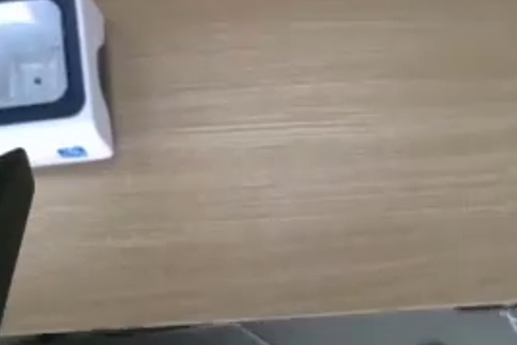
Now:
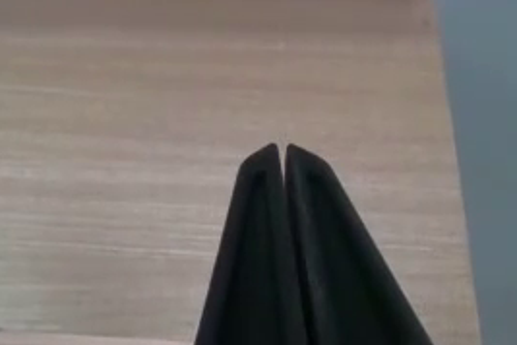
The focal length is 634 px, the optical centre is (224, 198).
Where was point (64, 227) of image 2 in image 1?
[417, 191]
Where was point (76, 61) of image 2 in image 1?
out of view
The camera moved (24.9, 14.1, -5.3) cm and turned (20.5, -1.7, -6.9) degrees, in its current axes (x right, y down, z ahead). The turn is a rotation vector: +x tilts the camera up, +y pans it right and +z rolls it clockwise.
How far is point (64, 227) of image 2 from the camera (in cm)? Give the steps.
Match in image 1: (417, 191)
Lens distortion: small
With the camera's turn undone = (417, 191) rotated by (-20.5, 1.7, 6.9) degrees = (437, 455)
Shift in x = 437 - 64 = 373 px
Pixels from centre = 437 - 224 = 213 px
Depth = (focal length * move right - pixels from centre * move ahead) / shift = (634 * 24.9 - 213 * (-5.3)) / 373 = (15786.6 - (-1128.9)) / 373 = 16915.5 / 373 = 45.3 cm
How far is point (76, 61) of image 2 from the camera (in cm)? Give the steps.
Match in image 1: out of view, so can't triangulate
Depth ~ 52.9 cm
